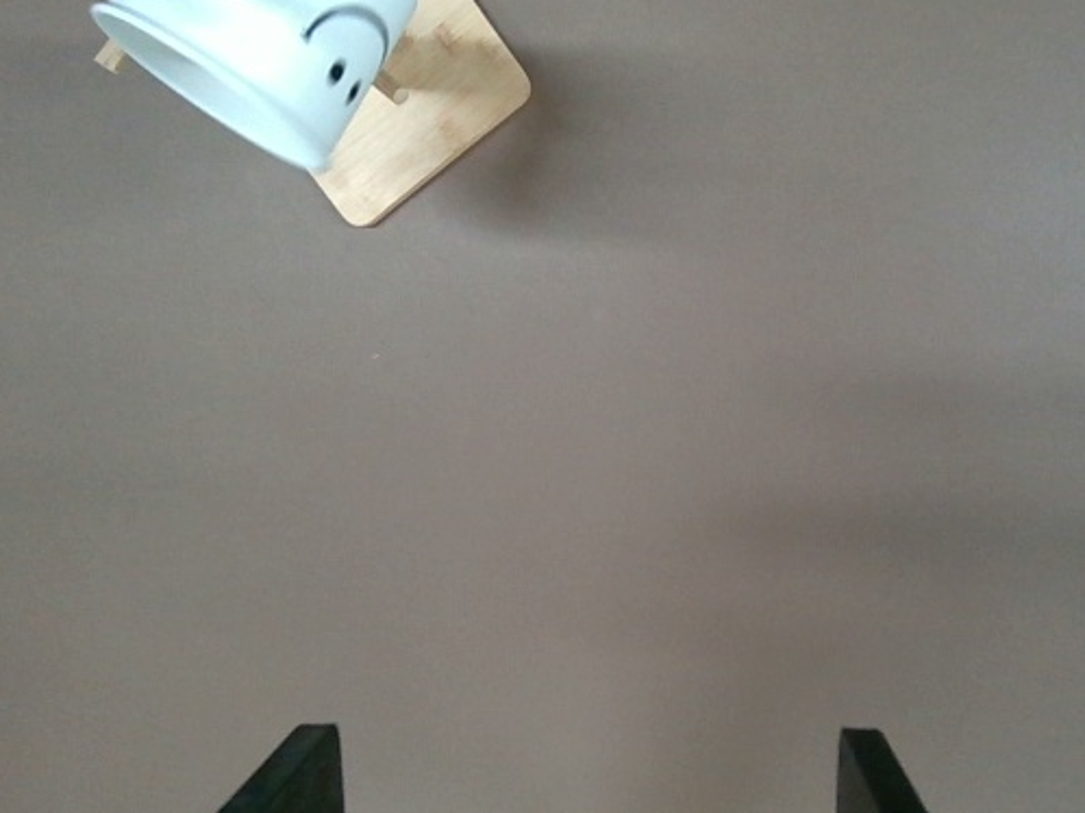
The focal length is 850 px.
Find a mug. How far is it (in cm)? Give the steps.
Position in the image: (277, 59)
Opposite edges: (120, 46), (392, 46)
Span in the image = 392 − 120 = 272 px
Real span ≈ 10.2 cm
Distance from the camera = focal length × real span ÷ span in the image = 850 × 10.2 ÷ 272 = 31.9 cm
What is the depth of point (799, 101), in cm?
56.8
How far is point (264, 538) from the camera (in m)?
0.649
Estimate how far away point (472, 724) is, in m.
0.673
